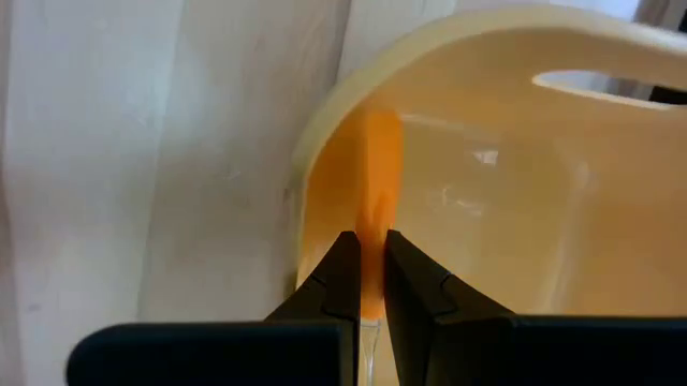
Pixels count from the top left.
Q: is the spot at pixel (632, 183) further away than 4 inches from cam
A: yes
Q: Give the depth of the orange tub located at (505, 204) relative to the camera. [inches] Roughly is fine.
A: 6 inches
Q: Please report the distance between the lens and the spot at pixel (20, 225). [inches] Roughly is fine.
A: 5 inches
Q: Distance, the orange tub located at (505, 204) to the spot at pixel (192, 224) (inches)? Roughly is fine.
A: 5 inches
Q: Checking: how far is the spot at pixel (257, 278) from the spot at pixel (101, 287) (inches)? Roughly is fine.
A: 2 inches
